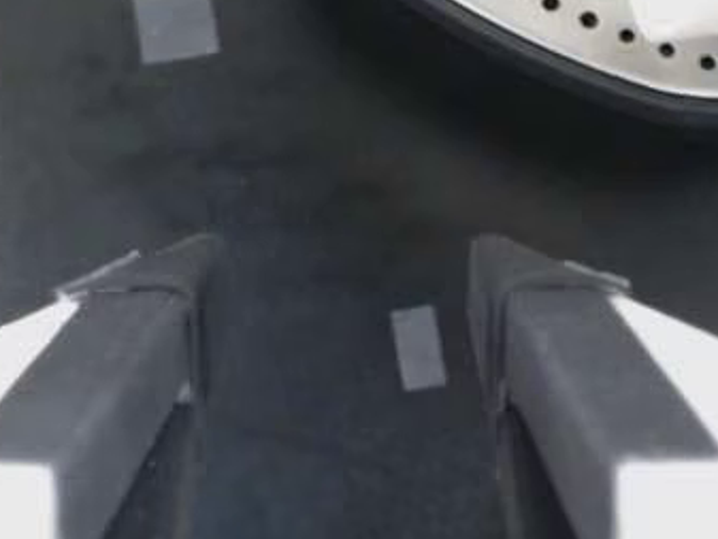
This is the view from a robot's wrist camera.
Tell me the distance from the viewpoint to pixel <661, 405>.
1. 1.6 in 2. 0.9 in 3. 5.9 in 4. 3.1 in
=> 4
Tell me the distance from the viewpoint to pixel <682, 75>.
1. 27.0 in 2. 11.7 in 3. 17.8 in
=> 2
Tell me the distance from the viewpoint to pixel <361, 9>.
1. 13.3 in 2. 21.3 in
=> 1
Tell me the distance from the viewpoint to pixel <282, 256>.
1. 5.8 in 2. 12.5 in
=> 2
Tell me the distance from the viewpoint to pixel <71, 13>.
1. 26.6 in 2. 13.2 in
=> 2
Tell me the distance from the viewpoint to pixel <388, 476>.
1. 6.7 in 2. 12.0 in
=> 2
